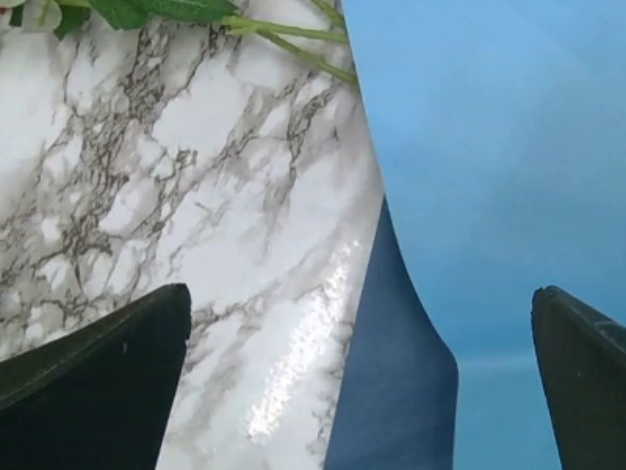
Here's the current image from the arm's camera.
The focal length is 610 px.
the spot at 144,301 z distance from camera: 13.6 cm.
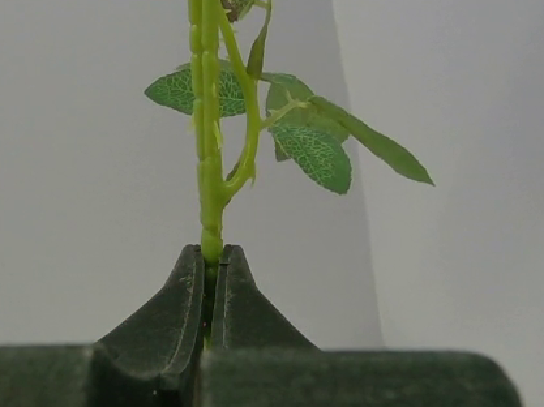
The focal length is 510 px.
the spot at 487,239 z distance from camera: 47.6 cm.
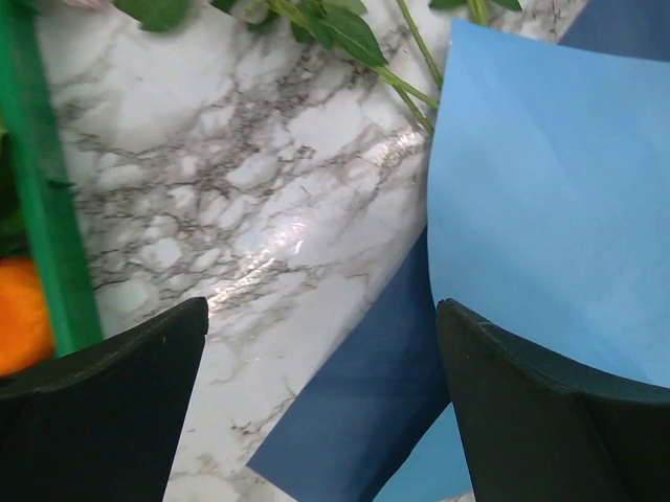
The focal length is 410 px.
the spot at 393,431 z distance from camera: 32.5 cm.
